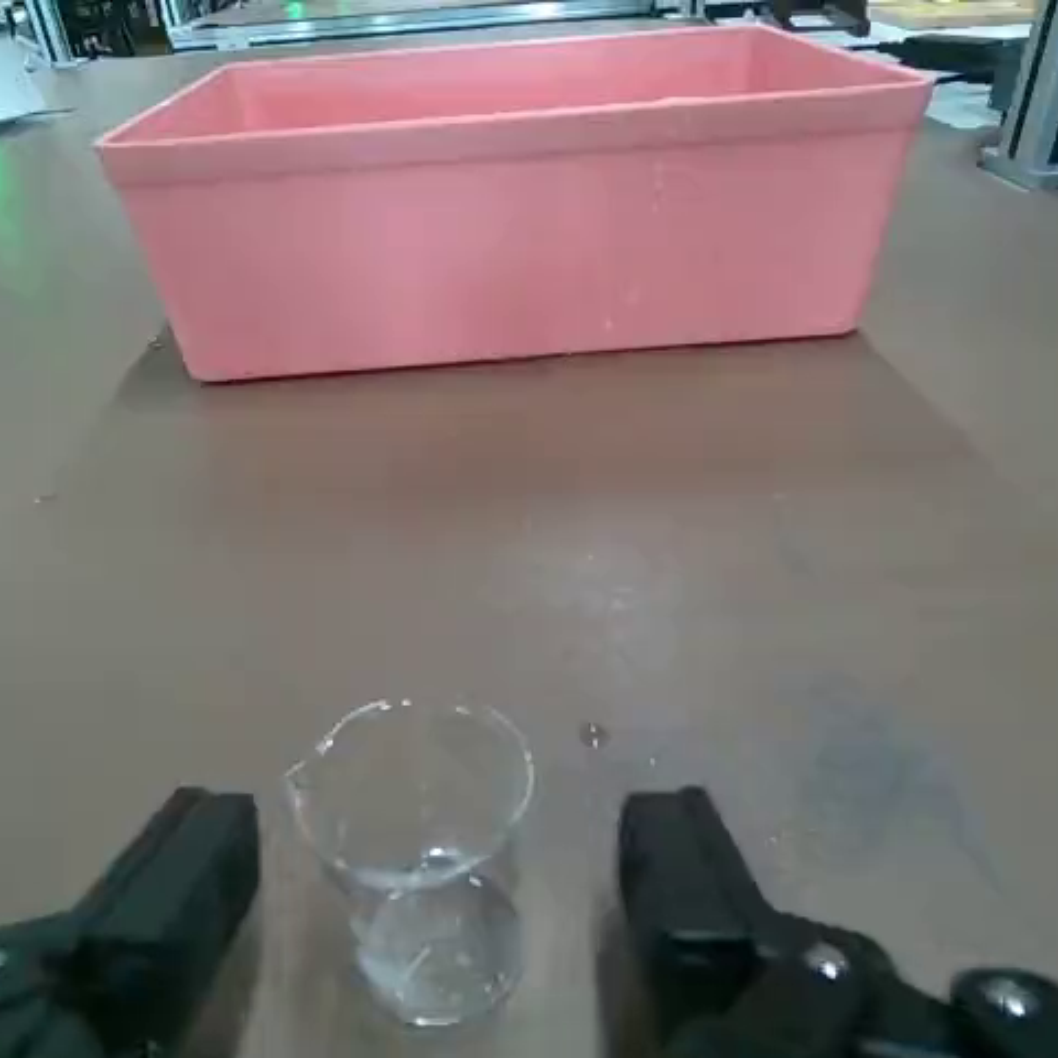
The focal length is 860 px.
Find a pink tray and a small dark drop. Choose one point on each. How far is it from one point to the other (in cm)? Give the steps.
Pink tray: at (514, 245), depth: about 34.3 cm
Small dark drop: at (591, 735), depth: about 20.5 cm
Offset in the image plane: about 16.6 cm
Depth offset = 34.3 - 20.5 = 13.8 cm
Straight-line distance = sqrt(offset in the image plane^2 + depth offset^2) = sqrt(16.6^2 + 13.8^2) = 21.6 cm
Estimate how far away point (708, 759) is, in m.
0.20
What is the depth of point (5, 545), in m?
0.29
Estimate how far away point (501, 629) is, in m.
0.24
